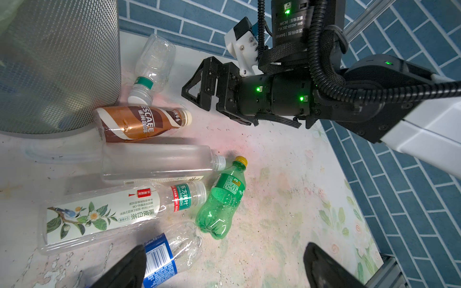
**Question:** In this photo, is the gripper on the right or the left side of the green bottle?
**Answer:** Right

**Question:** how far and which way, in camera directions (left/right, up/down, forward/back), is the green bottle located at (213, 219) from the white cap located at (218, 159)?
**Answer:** 0.6 cm to the left / 9.2 cm down / 5.5 cm back

